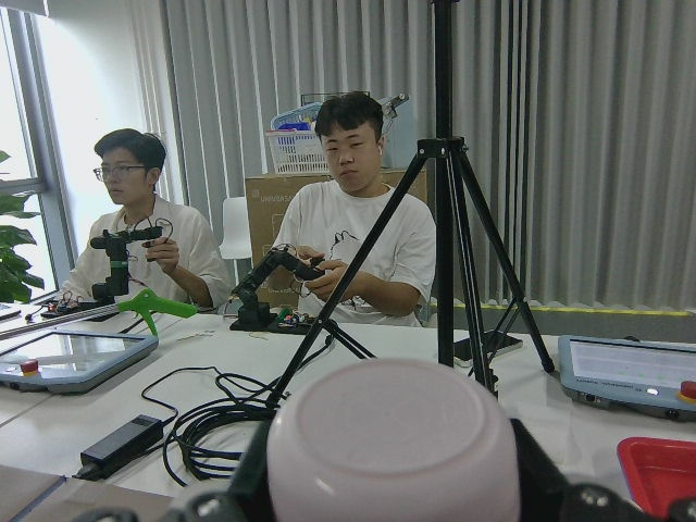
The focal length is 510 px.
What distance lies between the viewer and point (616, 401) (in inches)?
29.40

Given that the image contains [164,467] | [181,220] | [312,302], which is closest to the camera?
[164,467]

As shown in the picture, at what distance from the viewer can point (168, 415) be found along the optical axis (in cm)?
82.0

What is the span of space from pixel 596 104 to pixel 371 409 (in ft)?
10.881

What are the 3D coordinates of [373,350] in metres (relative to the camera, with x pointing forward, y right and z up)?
(1.030, 0.047, -0.183)

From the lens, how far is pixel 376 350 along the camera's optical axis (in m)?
1.028

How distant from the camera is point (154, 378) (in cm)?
94.9

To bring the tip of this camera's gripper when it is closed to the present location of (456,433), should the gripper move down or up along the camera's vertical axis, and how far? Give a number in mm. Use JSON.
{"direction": "up", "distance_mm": 19}

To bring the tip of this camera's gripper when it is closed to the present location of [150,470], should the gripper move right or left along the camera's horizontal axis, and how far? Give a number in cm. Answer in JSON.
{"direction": "left", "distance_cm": 28.1}

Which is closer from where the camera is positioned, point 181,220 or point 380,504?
point 380,504

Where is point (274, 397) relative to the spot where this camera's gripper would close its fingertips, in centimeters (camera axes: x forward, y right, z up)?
(65.5, -13.4, -16.2)

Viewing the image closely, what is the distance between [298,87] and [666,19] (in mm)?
2160

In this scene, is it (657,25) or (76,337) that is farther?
(657,25)

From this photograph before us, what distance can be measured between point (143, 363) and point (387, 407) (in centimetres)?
100.9

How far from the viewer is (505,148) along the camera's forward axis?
3.133m

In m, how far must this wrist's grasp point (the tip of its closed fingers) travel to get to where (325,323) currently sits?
0.595

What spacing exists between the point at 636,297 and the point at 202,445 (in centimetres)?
317.8

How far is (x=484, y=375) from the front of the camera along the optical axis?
0.514m

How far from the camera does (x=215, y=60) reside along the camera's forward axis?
345.3cm

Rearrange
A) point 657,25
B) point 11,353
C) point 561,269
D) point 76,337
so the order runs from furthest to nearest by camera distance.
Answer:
point 561,269 > point 657,25 > point 76,337 > point 11,353

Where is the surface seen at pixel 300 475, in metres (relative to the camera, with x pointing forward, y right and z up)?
(0.107, -0.010, -0.045)

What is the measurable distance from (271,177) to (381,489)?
8.453 feet

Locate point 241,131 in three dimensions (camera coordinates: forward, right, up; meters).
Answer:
(3.540, -0.758, 0.910)

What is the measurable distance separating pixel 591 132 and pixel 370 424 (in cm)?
331.6

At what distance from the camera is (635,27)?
2806 millimetres

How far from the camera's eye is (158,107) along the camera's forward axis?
3.609 meters

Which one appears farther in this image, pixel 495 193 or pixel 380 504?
pixel 495 193
